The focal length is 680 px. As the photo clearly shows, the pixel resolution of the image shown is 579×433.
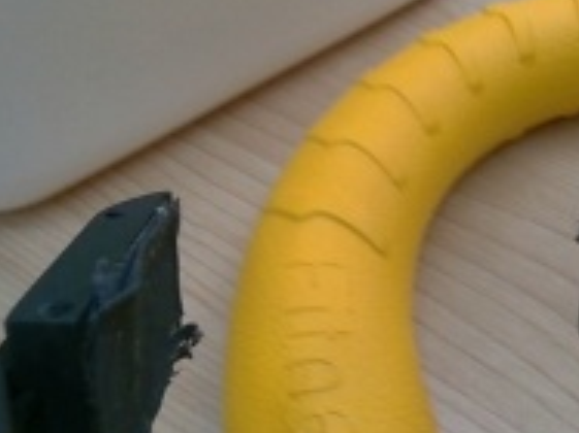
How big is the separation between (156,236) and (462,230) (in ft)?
0.41

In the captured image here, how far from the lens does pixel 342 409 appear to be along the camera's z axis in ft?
0.38

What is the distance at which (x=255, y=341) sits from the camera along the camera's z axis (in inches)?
5.10

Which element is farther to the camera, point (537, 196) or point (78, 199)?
point (78, 199)

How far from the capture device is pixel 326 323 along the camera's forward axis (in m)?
0.13

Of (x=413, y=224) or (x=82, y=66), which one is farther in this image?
(x=82, y=66)

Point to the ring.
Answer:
(335, 419)

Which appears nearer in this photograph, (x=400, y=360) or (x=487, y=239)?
(x=400, y=360)

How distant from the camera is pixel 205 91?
22.9cm

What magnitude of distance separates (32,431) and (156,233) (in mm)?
29

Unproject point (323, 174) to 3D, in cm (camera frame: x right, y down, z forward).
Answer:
(0.8, -1.0, 15.8)

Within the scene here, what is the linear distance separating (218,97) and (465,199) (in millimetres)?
92

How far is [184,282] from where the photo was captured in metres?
0.19

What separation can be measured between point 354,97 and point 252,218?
0.169 feet

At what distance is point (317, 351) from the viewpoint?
0.12 metres

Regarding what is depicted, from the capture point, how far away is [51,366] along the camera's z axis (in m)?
0.07

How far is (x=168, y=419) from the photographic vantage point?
0.17 m

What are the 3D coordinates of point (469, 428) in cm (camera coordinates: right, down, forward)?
(4.2, 4.9, 15.4)
